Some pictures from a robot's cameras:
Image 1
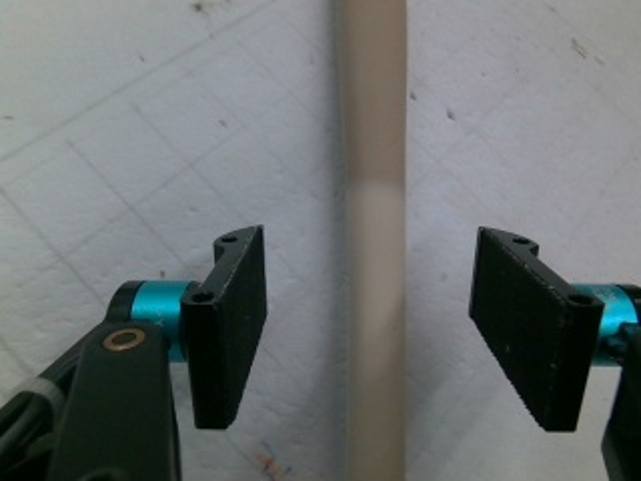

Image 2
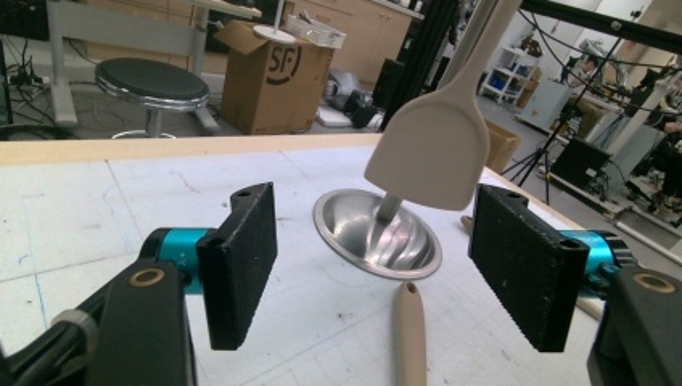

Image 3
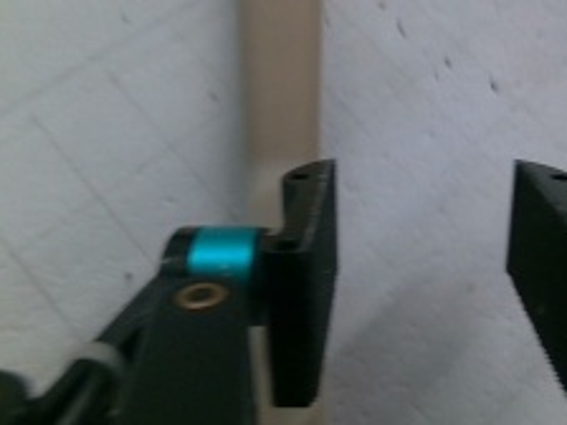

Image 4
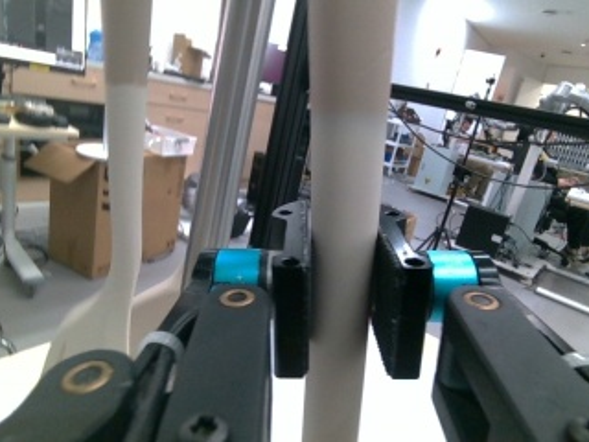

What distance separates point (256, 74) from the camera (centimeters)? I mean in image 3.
14.1

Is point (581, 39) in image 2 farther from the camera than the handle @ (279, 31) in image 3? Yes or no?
yes

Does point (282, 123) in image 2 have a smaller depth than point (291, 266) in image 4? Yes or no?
no

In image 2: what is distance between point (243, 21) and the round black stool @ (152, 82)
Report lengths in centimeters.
85.5

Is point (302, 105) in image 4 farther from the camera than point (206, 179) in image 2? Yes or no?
yes

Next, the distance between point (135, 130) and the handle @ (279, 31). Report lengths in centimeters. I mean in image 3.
4.4

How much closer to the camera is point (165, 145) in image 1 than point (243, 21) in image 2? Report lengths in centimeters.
159.9

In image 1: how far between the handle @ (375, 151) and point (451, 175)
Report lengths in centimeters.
3.2

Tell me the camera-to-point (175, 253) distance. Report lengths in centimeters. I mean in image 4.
208.9

